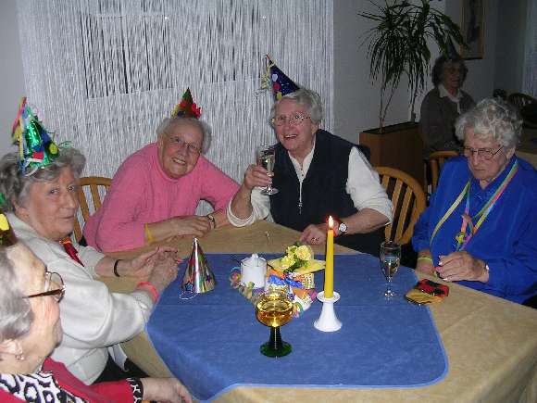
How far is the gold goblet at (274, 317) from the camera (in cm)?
137.8
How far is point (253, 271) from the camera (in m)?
1.757
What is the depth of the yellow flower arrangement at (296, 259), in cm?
175.9
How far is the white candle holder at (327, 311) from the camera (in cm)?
148.7
